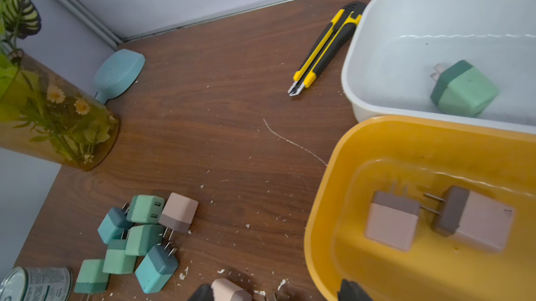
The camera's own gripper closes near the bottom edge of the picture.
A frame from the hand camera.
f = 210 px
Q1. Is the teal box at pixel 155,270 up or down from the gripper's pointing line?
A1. For pointing at the teal box at pixel 155,270, the required vertical shift in gripper coordinates is down.

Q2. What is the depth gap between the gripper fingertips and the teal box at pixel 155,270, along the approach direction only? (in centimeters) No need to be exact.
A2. 14 centimeters forward.

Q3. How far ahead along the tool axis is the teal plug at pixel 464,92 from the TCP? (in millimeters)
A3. 158 millimeters from the fingertips.

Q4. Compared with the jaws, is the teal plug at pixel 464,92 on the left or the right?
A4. For the teal plug at pixel 464,92, it's right.

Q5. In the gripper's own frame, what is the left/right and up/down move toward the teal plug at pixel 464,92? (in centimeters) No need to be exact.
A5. You'd move 19 centimeters to the right and 6 centimeters up.

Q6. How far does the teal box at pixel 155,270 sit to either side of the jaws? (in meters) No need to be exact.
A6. Just about 0.16 meters to the left.

